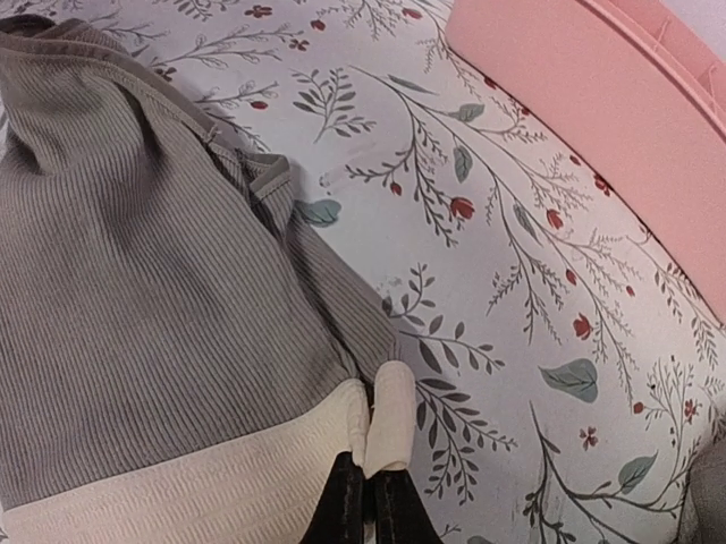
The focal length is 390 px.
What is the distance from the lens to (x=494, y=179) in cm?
17.6

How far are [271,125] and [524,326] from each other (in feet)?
0.455

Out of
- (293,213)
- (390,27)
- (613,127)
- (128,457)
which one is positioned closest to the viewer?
(128,457)

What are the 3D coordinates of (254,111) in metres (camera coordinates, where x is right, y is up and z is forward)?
(-0.050, 0.072, 0.162)

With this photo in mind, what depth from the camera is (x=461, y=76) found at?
0.207 metres

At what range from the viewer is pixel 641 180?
0.577 feet

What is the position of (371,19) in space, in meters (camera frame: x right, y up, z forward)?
(0.004, 0.161, 0.214)

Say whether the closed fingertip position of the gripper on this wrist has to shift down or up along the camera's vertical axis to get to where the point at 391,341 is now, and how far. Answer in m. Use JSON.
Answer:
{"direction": "up", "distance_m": 0.030}

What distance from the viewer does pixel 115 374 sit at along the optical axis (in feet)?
0.316

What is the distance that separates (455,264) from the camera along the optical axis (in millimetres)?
152

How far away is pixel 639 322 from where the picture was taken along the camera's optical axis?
0.164 meters

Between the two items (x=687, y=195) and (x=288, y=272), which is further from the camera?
(x=687, y=195)

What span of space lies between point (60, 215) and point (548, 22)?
230 mm

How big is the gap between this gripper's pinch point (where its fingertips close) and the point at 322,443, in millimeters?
15

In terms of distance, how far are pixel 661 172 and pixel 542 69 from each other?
87 millimetres

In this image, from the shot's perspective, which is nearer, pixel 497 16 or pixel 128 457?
pixel 128 457

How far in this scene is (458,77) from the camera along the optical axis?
0.206 meters

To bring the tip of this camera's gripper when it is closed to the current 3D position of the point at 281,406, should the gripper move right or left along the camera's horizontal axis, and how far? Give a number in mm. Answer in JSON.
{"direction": "left", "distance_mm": 25}

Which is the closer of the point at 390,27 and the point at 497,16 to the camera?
the point at 497,16

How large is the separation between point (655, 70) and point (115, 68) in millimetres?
249

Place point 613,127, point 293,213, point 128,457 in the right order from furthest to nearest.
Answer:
point 613,127
point 293,213
point 128,457

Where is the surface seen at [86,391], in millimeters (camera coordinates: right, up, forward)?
(-85, -37, 93)

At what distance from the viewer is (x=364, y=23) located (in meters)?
0.210

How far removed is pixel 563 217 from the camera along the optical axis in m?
0.178

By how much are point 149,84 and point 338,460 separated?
163mm

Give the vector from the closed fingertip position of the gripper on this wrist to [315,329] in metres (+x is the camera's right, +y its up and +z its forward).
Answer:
(-0.016, 0.034, 0.024)

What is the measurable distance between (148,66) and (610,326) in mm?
268
